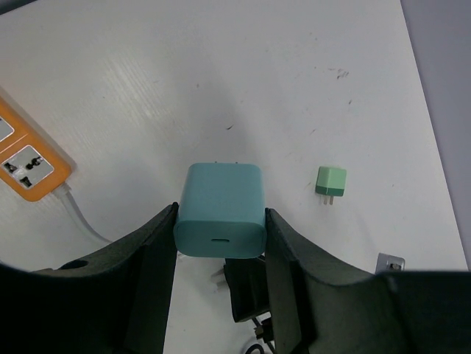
Suppose you trimmed away the right half of the picture. Would most of the orange power strip remain? Yes
Which of the teal charger or the orange power strip could the wrist camera touch with a longer straight move? The orange power strip
Copying the photo's arrangement of the orange power strip and the teal charger onto a shelf, which side would the teal charger occupy, right or left? Right
Consider two claims. First: the orange power strip is farther from the lens than the teal charger. Second: the teal charger is farther from the lens than the orange power strip. Which one is correct, the first claim or the second claim? The first claim
